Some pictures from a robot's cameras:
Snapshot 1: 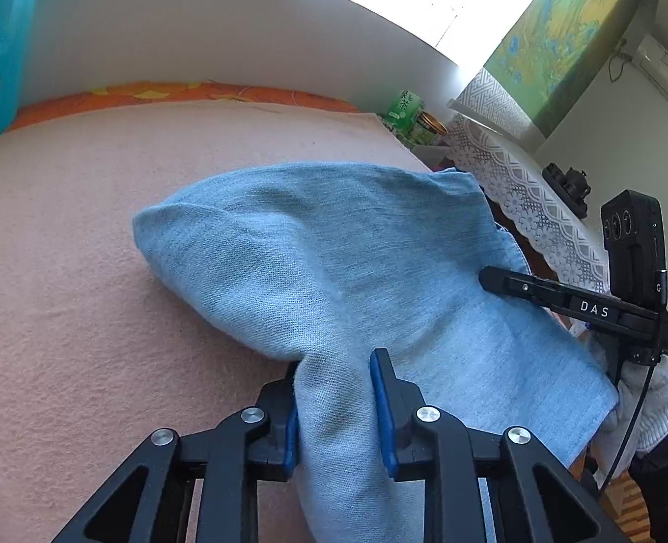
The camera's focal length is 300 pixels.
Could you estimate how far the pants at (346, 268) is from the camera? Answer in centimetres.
Roughly 15.1 centimeters.
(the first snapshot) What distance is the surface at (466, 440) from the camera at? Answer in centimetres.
6.2 centimeters from the camera.
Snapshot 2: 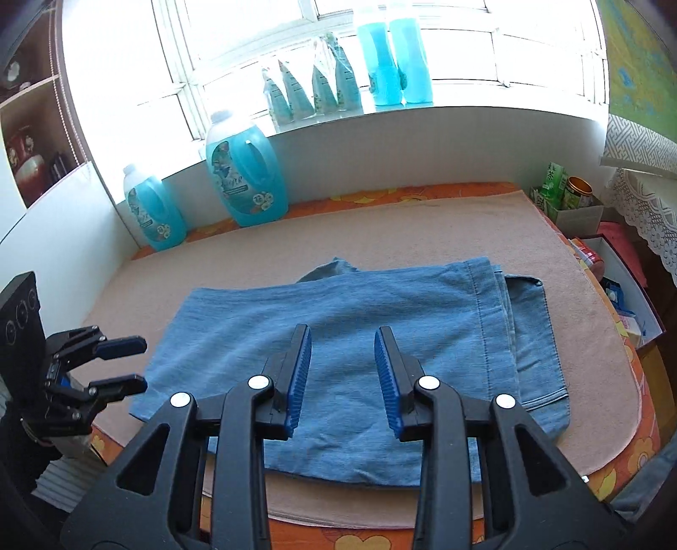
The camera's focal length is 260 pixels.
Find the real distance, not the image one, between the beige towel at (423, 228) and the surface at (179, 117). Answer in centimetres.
roughly 133.4 centimeters
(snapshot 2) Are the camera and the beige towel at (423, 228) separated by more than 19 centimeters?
Yes.
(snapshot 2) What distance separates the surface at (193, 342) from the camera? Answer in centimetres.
The surface at (193, 342) sits about 30.4 centimeters away.
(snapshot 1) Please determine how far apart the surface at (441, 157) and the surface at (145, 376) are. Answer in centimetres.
Somewhere around 71.0 centimeters.
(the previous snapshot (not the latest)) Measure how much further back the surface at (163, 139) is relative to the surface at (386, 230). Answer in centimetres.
by 5.0 centimeters
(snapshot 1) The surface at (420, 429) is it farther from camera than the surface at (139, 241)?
No.
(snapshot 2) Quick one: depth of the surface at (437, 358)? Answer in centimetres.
The camera is 22.1 centimeters from the surface at (437, 358).
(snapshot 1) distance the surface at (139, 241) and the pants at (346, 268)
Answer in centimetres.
The distance is about 10.0 centimeters.
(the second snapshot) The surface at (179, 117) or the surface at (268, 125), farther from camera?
That would be the surface at (179, 117).
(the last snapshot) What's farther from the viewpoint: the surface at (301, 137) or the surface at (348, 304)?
I think the surface at (301, 137).
